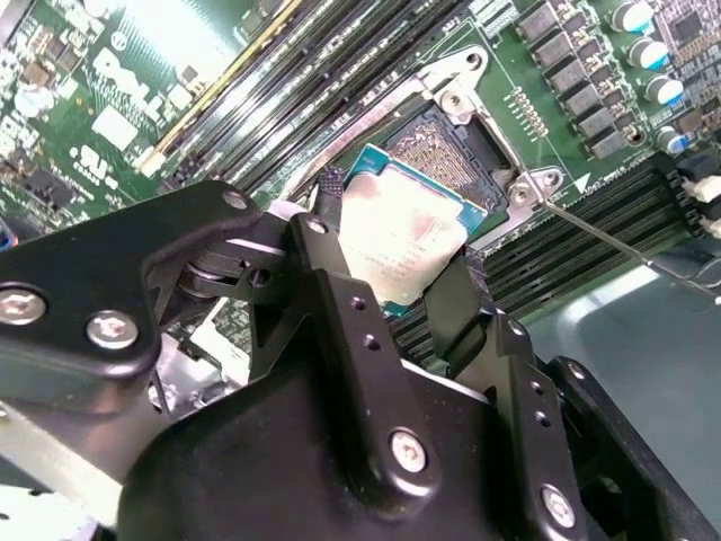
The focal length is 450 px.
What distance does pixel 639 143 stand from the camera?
16.5cm

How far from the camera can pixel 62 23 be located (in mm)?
147

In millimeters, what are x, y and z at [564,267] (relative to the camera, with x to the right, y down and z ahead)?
(90, 0, 195)

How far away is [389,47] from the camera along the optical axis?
0.148 metres

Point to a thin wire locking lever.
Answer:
[608, 236]

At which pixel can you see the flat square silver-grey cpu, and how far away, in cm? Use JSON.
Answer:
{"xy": [394, 248], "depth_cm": 14.8}

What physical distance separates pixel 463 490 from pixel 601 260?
157 millimetres

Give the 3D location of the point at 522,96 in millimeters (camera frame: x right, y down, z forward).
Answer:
(57, -60, 156)

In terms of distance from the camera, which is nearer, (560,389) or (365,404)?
(365,404)

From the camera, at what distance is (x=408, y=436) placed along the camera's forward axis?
6.4 centimetres

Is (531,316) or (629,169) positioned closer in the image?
(629,169)

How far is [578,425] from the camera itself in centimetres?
10.1

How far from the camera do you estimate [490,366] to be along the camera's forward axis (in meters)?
0.105

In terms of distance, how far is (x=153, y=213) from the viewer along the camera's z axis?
0.283 feet

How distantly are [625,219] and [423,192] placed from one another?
97mm

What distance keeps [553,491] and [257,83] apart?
0.476 feet

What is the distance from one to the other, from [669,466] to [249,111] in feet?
0.610

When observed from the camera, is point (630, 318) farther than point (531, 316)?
No

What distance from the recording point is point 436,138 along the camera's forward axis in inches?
6.41
